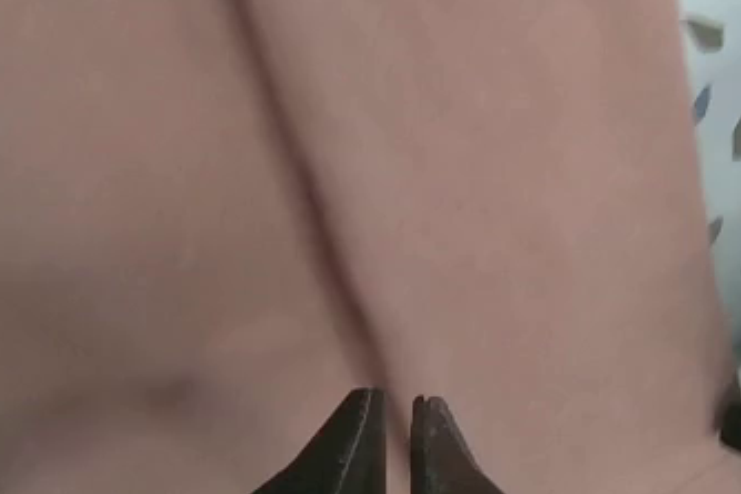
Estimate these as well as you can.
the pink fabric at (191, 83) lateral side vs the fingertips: left
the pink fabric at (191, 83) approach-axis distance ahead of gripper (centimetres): 6
